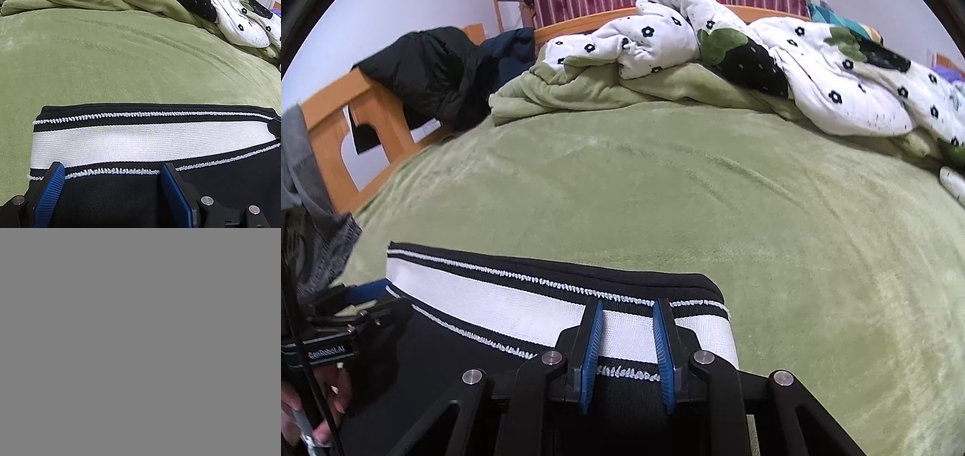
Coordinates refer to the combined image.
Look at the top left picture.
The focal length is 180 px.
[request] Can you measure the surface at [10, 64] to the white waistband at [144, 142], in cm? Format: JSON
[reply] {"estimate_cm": 24.3}
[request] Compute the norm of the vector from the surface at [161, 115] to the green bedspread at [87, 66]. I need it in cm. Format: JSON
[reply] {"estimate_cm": 15.9}
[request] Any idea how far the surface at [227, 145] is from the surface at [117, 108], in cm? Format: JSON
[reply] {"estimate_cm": 10.2}
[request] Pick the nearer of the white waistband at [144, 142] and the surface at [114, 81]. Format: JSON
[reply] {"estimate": "white waistband at [144, 142]"}
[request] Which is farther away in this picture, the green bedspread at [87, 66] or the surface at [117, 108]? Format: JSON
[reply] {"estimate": "green bedspread at [87, 66]"}
